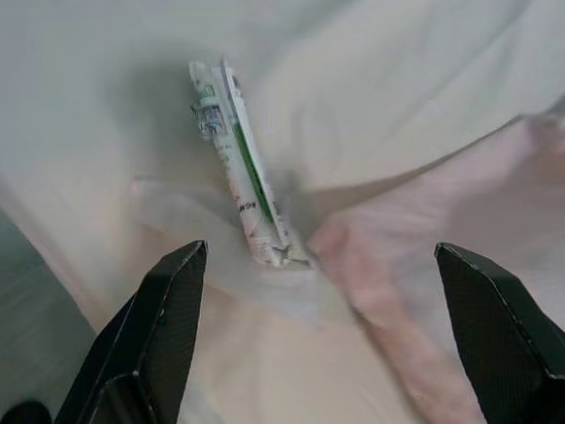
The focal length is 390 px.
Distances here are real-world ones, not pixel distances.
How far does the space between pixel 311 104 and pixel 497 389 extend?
215 mm

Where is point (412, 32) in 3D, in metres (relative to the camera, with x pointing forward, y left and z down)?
(0.292, -0.098, -0.136)

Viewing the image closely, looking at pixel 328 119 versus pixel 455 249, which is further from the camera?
pixel 328 119

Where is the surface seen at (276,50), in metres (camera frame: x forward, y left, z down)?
(0.272, 0.004, -0.112)

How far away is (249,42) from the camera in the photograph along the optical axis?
272mm

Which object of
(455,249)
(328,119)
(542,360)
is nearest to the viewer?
(542,360)

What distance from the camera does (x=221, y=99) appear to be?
239mm

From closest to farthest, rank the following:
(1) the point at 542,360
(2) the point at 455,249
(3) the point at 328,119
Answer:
(1) the point at 542,360
(2) the point at 455,249
(3) the point at 328,119

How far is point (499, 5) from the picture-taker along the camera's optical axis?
309mm

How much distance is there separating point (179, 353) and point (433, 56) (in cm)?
28.4

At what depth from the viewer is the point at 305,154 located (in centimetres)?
25.0

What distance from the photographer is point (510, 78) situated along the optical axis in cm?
28.7

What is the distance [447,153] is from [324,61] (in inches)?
4.31

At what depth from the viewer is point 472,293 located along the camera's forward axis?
90 mm

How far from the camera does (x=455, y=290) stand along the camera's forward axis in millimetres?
98

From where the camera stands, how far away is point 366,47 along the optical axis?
284 mm

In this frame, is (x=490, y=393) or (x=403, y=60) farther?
(x=403, y=60)

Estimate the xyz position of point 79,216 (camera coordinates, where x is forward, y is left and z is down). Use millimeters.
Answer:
(238, 122, 3)

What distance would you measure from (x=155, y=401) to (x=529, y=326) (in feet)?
0.230

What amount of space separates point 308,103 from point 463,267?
0.190m

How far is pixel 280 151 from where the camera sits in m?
0.248

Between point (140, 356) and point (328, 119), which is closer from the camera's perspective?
point (140, 356)

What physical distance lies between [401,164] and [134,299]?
0.227 meters
